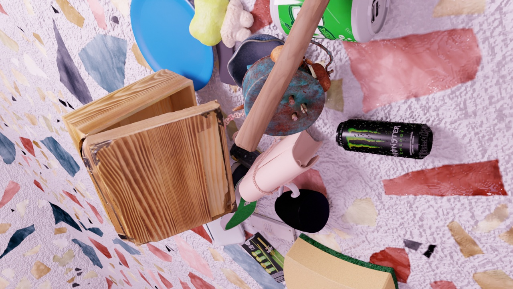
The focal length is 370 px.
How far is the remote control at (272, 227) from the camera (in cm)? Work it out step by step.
Edges: (248, 218), (296, 236)
True size across the view ≈ 12.9 cm
Apparent size = √((296 - 248)² + (236 - 218)²) = 51 px
Distance from the camera = focal length × true size / apparent size = 370 × 12.9 / 51 = 93.6 cm
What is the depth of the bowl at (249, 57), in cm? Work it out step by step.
Edges: (235, 84), (280, 39)
True size across the view ≈ 10.5 cm
Apparent size = √((280 - 235)² + (84 - 39)²) = 64 px
Distance from the camera = focal length × true size / apparent size = 370 × 10.5 / 64 = 60.7 cm
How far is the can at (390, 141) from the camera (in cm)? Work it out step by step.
Edges: (335, 135), (432, 142)
True size across the view ≈ 15.0 cm
Apparent size = √((432 - 335)² + (142 - 135)²) = 97 px
Distance from the camera = focal length × true size / apparent size = 370 × 15.0 / 97 = 57.2 cm
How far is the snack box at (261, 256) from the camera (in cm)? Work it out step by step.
Edges: (245, 241), (284, 280)
True size across the view ≈ 15.3 cm
Apparent size = √((284 - 245)² + (280 - 241)²) = 55 px
Distance from the camera = focal length × true size / apparent size = 370 × 15.3 / 55 = 102.9 cm
